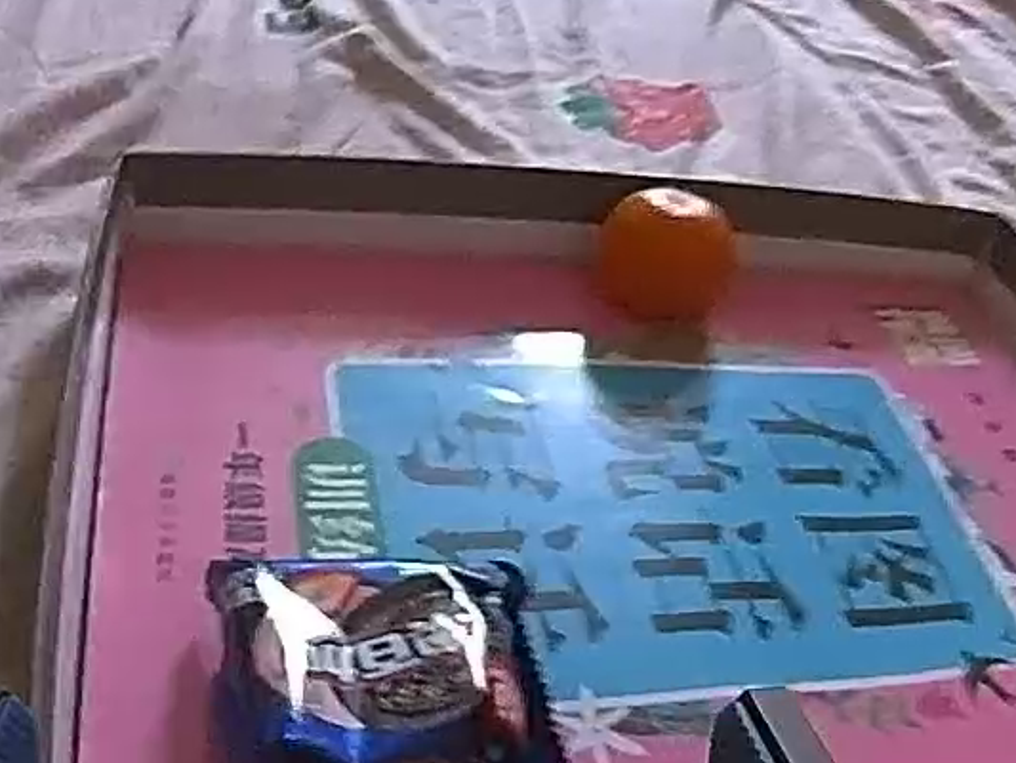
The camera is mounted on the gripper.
**Question:** In standard image coordinates, where y grows downward, which of the blue snack packet at column 378, row 693 or the orange at column 664, row 247 has the larger y value?
**Answer:** the blue snack packet

**Question:** Seen from the reverse side of a transparent slide of this photo, which side of the orange at column 664, row 247 is the blue snack packet at column 378, row 693 on: right or left?
**Answer:** right

**Question:** Suppose the blue snack packet at column 378, row 693 stays put and the orange at column 664, row 247 is blown away from it. Would the orange at column 664, row 247 drift to the right in the photo?
**Answer:** yes

**Question:** Moving at the same steady speed straight from the camera, which could the gripper reach last, the orange at column 664, row 247 or the blue snack packet at column 378, row 693?
**Answer:** the orange

**Question:** Moving straight at a fixed speed, which of the blue snack packet at column 378, row 693 or the orange at column 664, row 247 would take the camera more seconds to touch?
**Answer:** the orange

